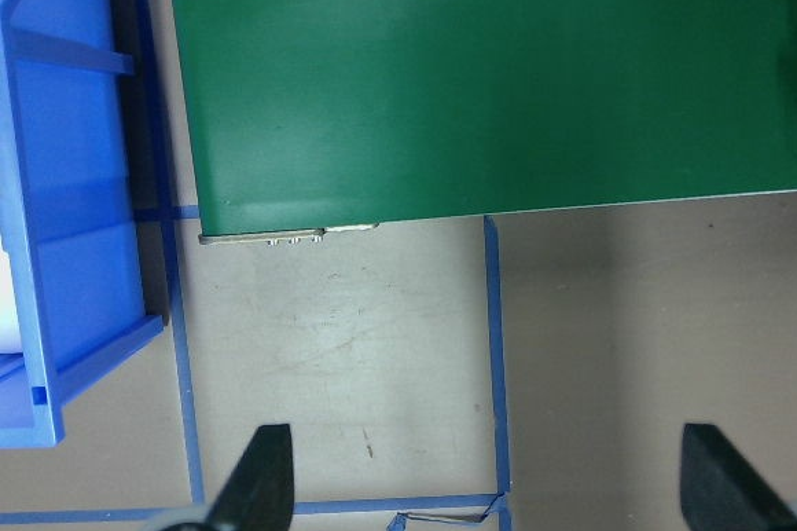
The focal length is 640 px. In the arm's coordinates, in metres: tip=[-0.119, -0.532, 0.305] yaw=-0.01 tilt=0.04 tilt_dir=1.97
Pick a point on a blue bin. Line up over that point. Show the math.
Blue bin: pixel (69, 238)
Where the gripper would land: (470, 253)
Gap right in the image ~ -0.242 m
Gap up in the image ~ 0.026 m
Image right, in the arm's axes = (cos(yaw), sin(yaw)) = (cos(-0.01), sin(-0.01)) = (1.000, -0.010)
Image up, in the arm's axes = (-sin(yaw), cos(yaw)) = (0.010, 1.000)
Move = gap right * image right + gap up * image up = -0.242 * (1.000, -0.010) + 0.026 * (0.010, 1.000) = (-0.242, 0.028) m
Target = tip + move = (-0.119, -0.532) + (-0.242, 0.028) = (-0.361, -0.504) m
Length of the move = sqrt((-0.242)**2 + 0.028**2) = 0.244 m
Lined up before moving (within 0.02 m)? 0.244 >= 0.02, so no
